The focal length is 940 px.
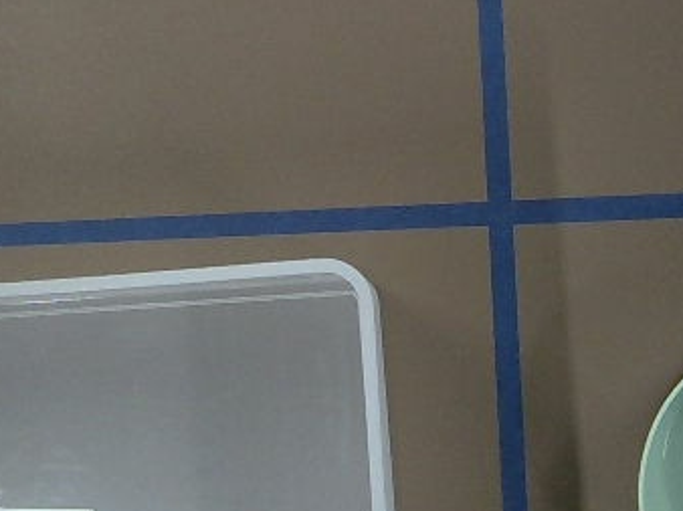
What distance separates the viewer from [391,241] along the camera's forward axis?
393 millimetres

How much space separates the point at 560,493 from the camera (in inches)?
15.20

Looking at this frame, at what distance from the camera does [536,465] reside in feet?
1.270

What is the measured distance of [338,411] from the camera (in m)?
0.397

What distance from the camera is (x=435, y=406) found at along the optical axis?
1.286ft

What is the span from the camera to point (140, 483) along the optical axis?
40.9cm

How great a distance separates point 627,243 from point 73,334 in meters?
0.237

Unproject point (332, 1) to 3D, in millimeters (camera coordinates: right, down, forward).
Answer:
(-4, -108, 394)

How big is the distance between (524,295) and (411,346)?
51 millimetres

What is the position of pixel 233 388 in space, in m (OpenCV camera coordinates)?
(-0.046, 0.056, 0.403)

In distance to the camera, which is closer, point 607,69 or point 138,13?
point 607,69

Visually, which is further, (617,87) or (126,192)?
(126,192)

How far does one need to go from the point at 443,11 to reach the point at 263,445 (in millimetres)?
197

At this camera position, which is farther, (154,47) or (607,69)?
(154,47)

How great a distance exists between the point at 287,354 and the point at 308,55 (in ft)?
0.417

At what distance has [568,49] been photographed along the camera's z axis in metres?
0.381

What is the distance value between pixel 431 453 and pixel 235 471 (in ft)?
0.272

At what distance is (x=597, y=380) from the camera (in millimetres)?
383

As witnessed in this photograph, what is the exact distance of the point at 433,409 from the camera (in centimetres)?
39.2

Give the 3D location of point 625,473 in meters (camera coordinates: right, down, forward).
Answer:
(0.114, 0.087, 0.383)

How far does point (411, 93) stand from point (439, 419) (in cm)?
13.5
